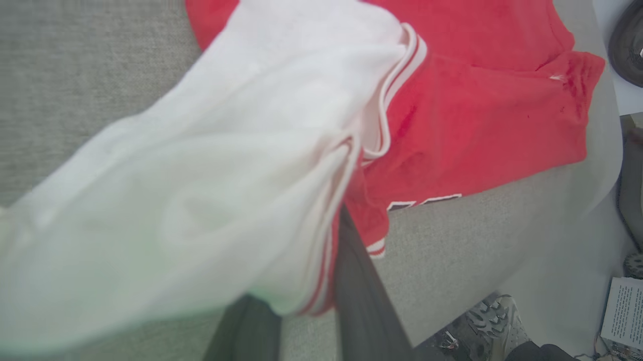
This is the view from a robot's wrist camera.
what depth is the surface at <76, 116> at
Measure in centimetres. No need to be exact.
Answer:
Its depth is about 10 cm.
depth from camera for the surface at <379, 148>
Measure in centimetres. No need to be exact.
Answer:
Its depth is about 13 cm.
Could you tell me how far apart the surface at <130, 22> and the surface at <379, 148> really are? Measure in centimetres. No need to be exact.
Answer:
About 13 cm apart.
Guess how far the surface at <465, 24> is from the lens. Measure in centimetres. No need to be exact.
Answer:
20 cm, roughly.
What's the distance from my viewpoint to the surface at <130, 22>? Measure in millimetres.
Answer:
The depth is 108 mm.
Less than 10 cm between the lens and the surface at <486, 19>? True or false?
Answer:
false
